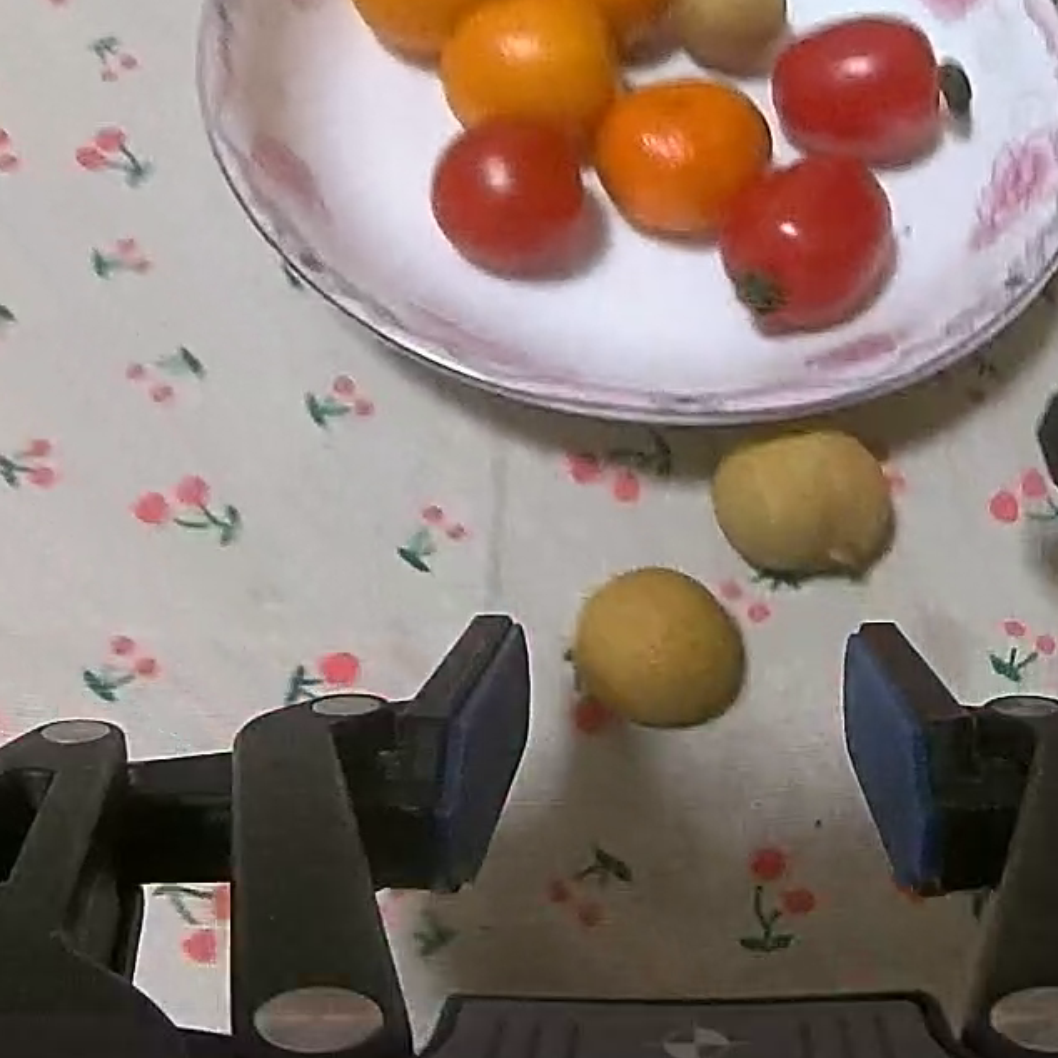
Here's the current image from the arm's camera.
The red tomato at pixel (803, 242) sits 229 mm from the camera.
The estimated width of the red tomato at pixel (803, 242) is 34 mm.
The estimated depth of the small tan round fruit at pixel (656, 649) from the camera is 194 mm.
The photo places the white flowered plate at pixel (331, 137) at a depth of 244 mm.
